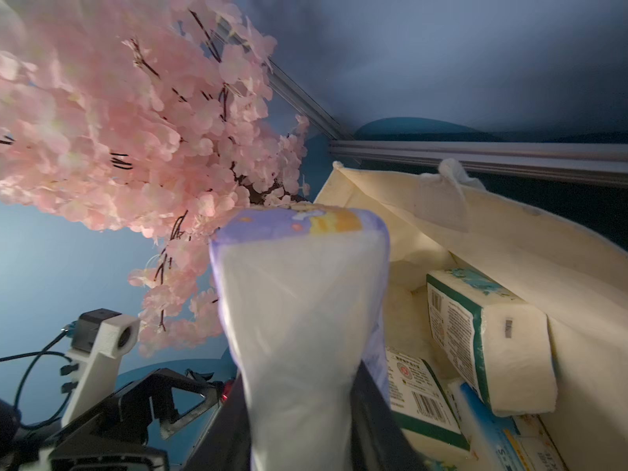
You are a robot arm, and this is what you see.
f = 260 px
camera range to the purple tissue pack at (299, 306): 7.1 centimetres
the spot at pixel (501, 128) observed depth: 40.4 centimetres
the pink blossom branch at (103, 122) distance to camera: 21.6 centimetres
